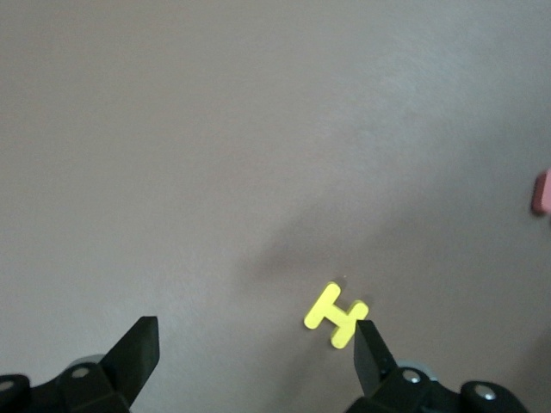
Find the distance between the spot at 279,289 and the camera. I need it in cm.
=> approx. 21.7 cm
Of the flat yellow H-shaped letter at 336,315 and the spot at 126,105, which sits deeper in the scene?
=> the spot at 126,105
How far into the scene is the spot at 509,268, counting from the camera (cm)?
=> approx. 20.3 cm
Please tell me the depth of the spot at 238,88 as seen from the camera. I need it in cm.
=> approx. 22.8 cm
